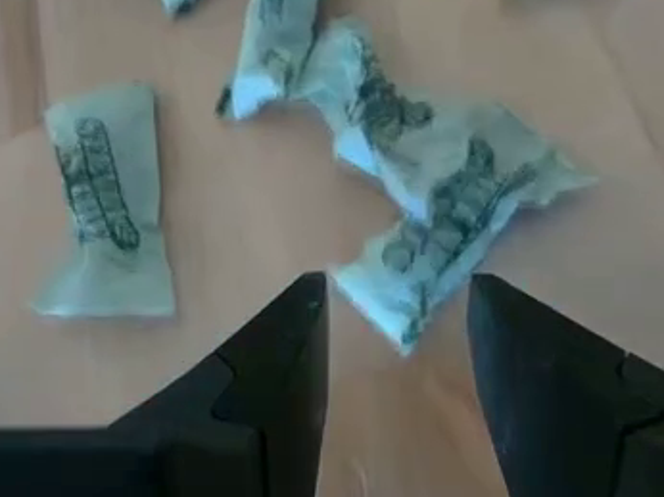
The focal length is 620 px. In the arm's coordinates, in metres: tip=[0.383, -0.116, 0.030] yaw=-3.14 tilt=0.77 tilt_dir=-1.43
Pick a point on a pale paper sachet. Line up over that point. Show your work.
Pale paper sachet: pixel (114, 275)
Where the gripper would land: (403, 312)
Offset right in the picture ≈ -0.060 m
Offset up in the picture ≈ 0.010 m
Picture right, in the arm's axes = (cos(yaw), sin(yaw)) = (cos(-3.14), sin(-3.14)) = (-1.000, -0.002)
Picture up, in the arm's axes = (-sin(yaw), cos(yaw)) = (0.002, -1.000)
Move = offset right × picture right + offset up × picture up = -0.060 × (-1.000, -0.002) + 0.010 × (0.002, -1.000) = (0.060, -0.010) m
Goal = tip + move = (0.383, -0.116) + (0.060, -0.010) = (0.443, -0.126) m
Length of the move = √(0.060² + (-0.010)²) = 0.061 m
Lined up before moving (within 0.02 m)? 0.061 ≥ 0.02, so no
